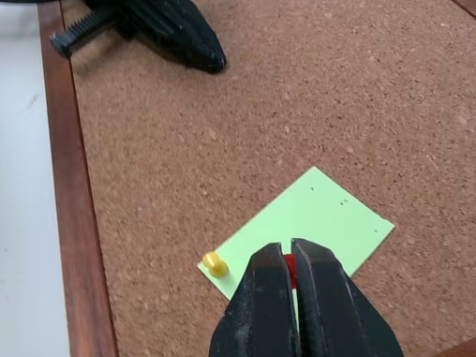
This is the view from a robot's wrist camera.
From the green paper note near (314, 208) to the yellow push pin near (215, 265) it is 5.5 cm.
